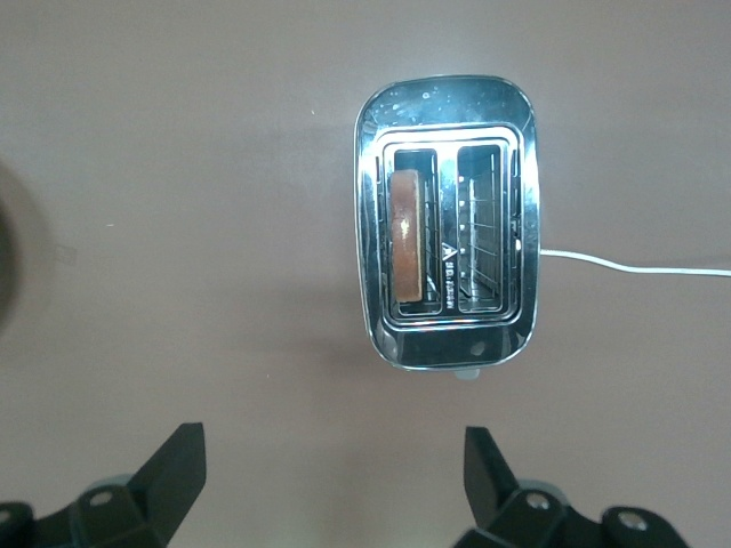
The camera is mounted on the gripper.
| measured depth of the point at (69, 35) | 0.520 m |
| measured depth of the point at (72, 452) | 0.610 m |
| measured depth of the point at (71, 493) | 0.620 m |
